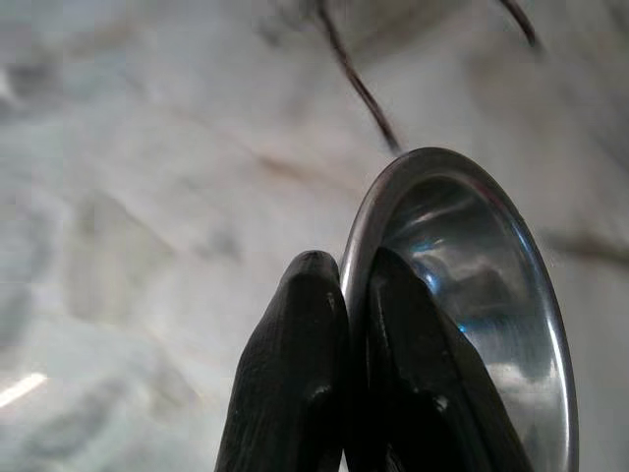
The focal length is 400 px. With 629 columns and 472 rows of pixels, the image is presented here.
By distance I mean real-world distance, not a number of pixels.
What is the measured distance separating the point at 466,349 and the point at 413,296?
1.3 cm

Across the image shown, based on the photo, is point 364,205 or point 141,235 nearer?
point 364,205

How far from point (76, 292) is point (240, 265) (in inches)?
15.86

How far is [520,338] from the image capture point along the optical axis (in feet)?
0.534

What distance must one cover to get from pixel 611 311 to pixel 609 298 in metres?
0.026

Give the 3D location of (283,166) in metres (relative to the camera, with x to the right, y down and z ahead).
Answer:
(-0.086, -0.170, 0.983)

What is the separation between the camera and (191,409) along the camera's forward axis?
78.2 cm

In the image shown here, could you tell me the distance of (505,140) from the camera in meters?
0.914

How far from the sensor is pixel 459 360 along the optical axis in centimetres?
6.1

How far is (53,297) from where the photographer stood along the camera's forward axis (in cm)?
91.6

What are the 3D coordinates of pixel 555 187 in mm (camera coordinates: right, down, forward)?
(516, -105, 861)

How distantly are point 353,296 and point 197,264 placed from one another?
0.872 m

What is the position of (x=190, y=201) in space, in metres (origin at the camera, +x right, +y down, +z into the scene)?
(-0.320, -0.086, 0.993)

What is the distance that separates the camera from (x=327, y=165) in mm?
956

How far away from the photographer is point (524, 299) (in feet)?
0.534

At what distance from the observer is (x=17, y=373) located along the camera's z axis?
0.861 m

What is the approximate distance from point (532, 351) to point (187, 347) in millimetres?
780

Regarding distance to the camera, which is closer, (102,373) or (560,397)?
(560,397)

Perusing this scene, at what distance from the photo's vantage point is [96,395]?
0.829 metres

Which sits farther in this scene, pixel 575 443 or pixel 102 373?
pixel 102 373

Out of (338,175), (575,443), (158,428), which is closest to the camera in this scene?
(575,443)

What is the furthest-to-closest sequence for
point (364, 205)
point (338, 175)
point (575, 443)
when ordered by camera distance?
point (338, 175), point (575, 443), point (364, 205)

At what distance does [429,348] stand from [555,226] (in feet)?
3.011
